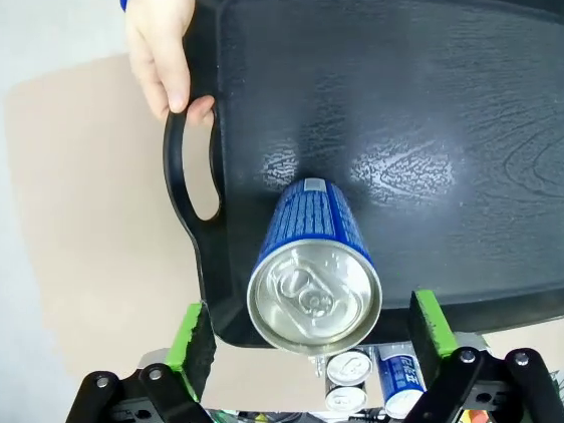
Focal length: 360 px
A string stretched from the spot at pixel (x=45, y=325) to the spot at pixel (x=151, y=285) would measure 33.5 centimetres.
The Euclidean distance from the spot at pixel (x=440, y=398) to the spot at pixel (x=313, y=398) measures 54.9 centimetres.
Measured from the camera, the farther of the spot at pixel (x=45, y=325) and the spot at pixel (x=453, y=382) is the spot at pixel (x=45, y=325).
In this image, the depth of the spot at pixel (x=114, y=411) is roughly 8.6 centimetres.
